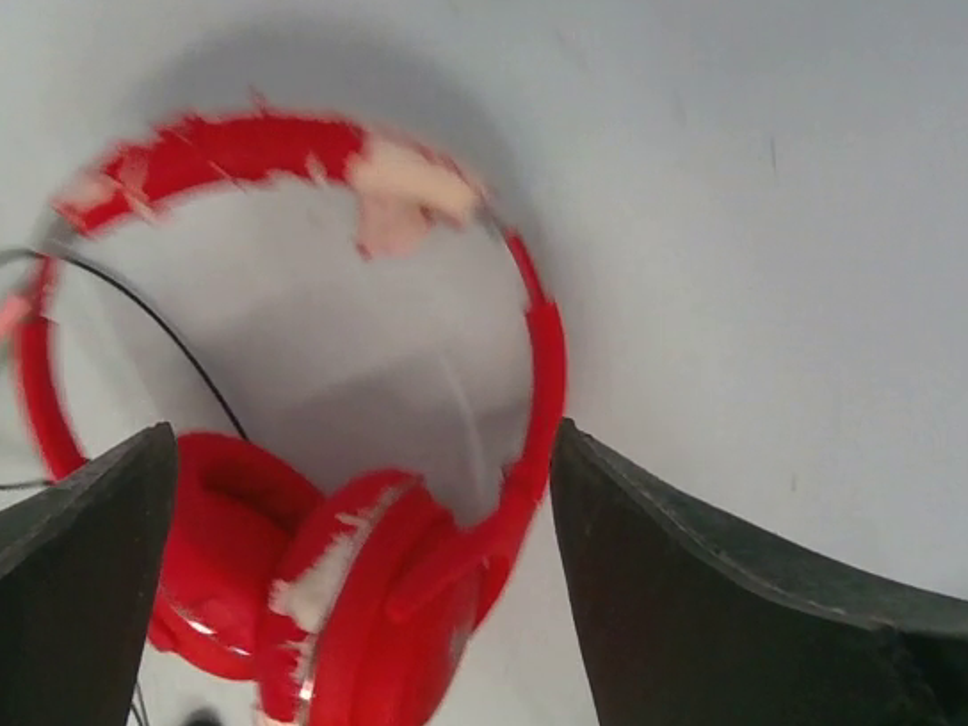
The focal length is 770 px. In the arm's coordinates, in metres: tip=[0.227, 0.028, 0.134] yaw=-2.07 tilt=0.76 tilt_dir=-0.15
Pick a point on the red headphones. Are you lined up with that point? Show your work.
Red headphones: at (328, 591)
Going straight down, the gripper lands at: (480, 342)
Error right in the picture ~ -0.027 m
Error up in the picture ~ -0.060 m
Picture right, in the arm's axes = (cos(yaw), sin(yaw)) = (cos(-2.07), sin(-2.07)) = (-0.479, -0.878)
Picture up, in the arm's axes = (-sin(yaw), cos(yaw)) = (0.878, -0.479)
Move = error right * picture right + error up * picture up = -0.027 * (-0.479, -0.878) + (-0.060) * (0.878, -0.479) = (-0.040, 0.052) m
Goal = tip + move = (0.227, 0.028) + (-0.040, 0.052) = (0.187, 0.080) m
Length of the move = sqrt((-0.040)**2 + 0.052**2) = 0.066 m
Lined up (within 0.02 m)? 0.066 >= 0.02, so no
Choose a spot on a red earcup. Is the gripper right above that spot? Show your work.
Red earcup: at (244, 497)
Going straight down, the gripper lands at: (480, 342)
Error right in the picture ~ -0.069 m
Error up in the picture ~ -0.048 m
Picture right, in the arm's axes = (cos(yaw), sin(yaw)) = (cos(-2.07), sin(-2.07)) = (-0.479, -0.878)
Picture up, in the arm's axes = (-sin(yaw), cos(yaw)) = (0.878, -0.479)
Move = error right * picture right + error up * picture up = -0.069 * (-0.479, -0.878) + (-0.048) * (0.878, -0.479) = (-0.009, 0.084) m
Goal = tip + move = (0.227, 0.028) + (-0.009, 0.084) = (0.218, 0.112) m
Length of the move = sqrt((-0.009)**2 + 0.084**2) = 0.084 m
Lined up (within 0.02 m)? 0.084 >= 0.02, so no
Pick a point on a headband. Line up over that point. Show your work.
Headband: at (255, 146)
Going straight down, the gripper lands at: (480, 342)
Error right in the picture ~ -0.064 m
Error up in the picture ~ 0.065 m
Picture right, in the arm's axes = (cos(yaw), sin(yaw)) = (cos(-2.07), sin(-2.07)) = (-0.479, -0.878)
Picture up, in the arm's axes = (-sin(yaw), cos(yaw)) = (0.878, -0.479)
Move = error right * picture right + error up * picture up = -0.064 * (-0.479, -0.878) + 0.065 * (0.878, -0.479) = (0.088, 0.025) m
Goal = tip + move = (0.227, 0.028) + (0.088, 0.025) = (0.315, 0.053) m
Length of the move = sqrt(0.088**2 + 0.025**2) = 0.091 m
Already lined up (within 0.02 m)? 0.091 >= 0.02, so no
